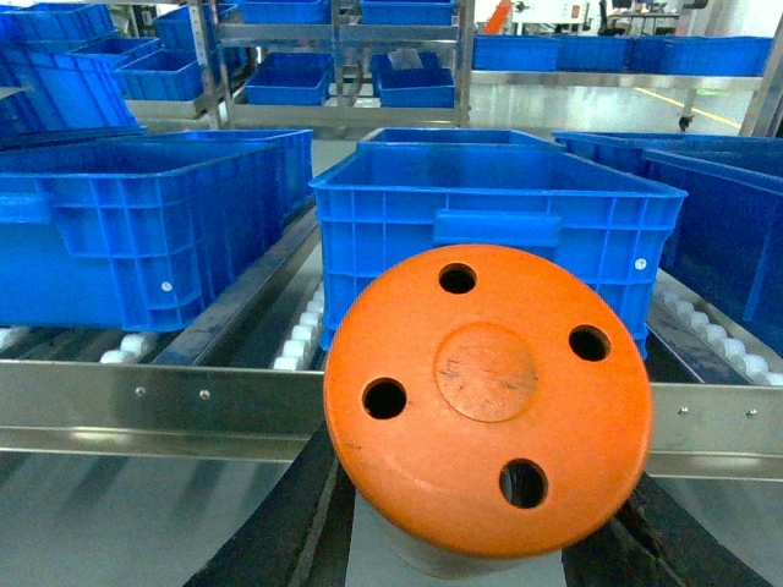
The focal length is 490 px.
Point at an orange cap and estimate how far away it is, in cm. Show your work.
Pixel: (488, 391)
Opposite edges: (339, 327), (639, 477)
Size in the image = √((639 - 339)² + (477 - 327)²) = 335 px
Physical size ≈ 4.5 cm
Depth = focal length × physical size / size in the image = 490 × 4.5 / 335 = 6.6 cm
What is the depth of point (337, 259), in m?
0.429
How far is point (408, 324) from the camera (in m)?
0.068
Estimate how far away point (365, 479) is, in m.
0.065
